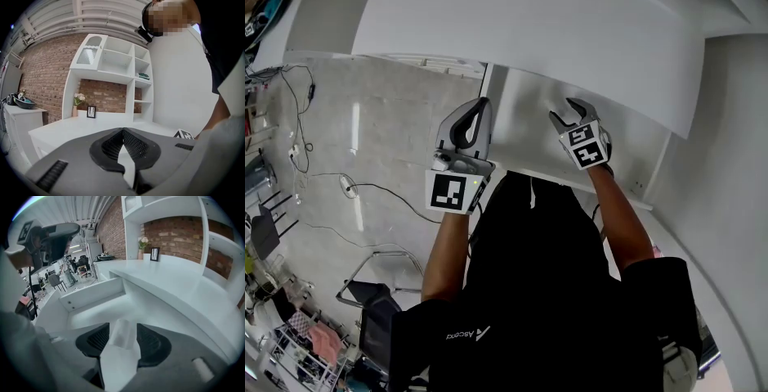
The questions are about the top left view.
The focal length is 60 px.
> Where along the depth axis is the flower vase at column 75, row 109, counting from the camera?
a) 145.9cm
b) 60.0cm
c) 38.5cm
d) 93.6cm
b) 60.0cm
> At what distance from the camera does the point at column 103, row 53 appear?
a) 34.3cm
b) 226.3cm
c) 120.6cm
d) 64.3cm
d) 64.3cm
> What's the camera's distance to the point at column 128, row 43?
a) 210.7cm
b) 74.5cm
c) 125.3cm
b) 74.5cm
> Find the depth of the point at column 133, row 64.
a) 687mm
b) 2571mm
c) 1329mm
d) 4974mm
a) 687mm
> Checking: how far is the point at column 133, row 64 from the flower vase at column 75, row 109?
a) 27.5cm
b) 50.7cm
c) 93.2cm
c) 93.2cm
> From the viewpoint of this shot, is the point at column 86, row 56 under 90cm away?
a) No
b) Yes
b) Yes
